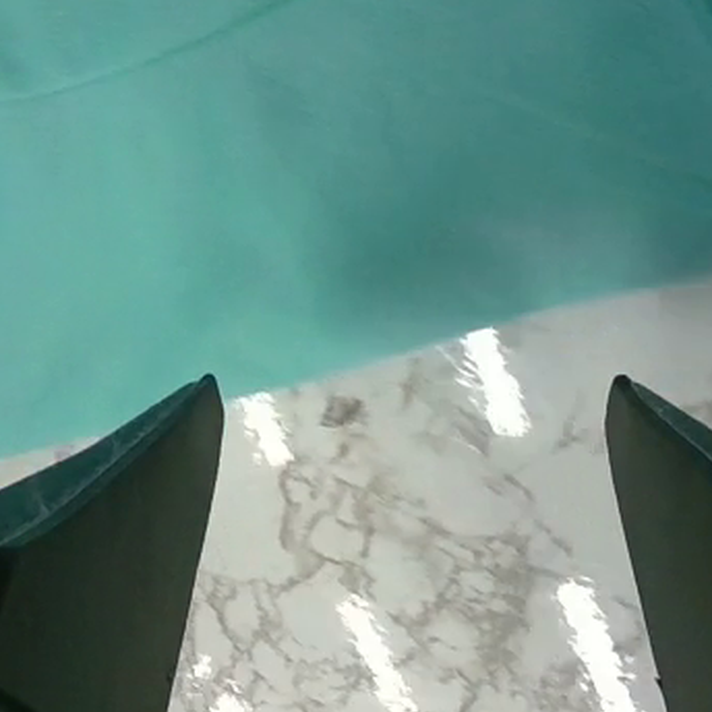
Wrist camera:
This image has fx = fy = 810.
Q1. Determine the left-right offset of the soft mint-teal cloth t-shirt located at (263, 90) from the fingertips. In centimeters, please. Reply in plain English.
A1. To line the gripper up with the soft mint-teal cloth t-shirt located at (263, 90), it needs to move 3.2 centimeters to the left.

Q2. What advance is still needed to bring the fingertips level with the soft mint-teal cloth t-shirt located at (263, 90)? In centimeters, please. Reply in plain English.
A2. The approach-axis offset between the TCP and the soft mint-teal cloth t-shirt located at (263, 90) is 6.7 centimeters.

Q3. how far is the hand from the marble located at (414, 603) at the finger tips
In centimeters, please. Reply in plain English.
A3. The distance separating the marble located at (414, 603) from the fingertips is 9.7 centimeters.

